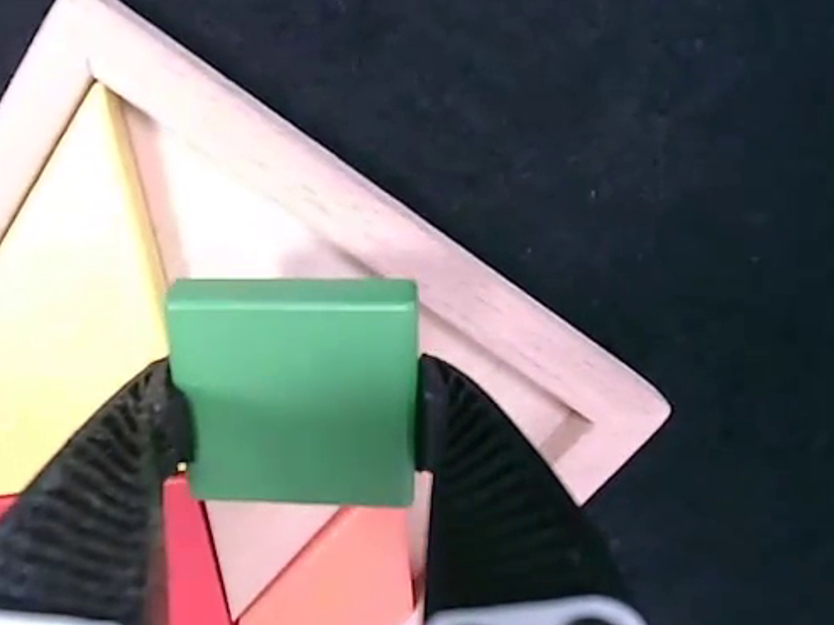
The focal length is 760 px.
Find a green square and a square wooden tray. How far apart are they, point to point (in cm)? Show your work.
Green square: pixel (291, 387), depth ≈ 11.8 cm
Square wooden tray: pixel (474, 283), depth ≈ 13.7 cm
Offset in the image plane ≈ 3.6 cm
Depth offset = 13.7 − 11.8 = 1.9 cm
Total distance = √(offset in the image plane² + depth offset²) = √(3.6² + 1.9²) = 4.1 cm
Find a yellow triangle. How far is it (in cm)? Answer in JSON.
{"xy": [36, 365], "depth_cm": 13.9}
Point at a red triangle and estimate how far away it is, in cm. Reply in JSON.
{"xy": [195, 608], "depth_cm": 16.2}
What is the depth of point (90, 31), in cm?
11.9
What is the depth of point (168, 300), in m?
0.12
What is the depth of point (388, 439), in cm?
11.9
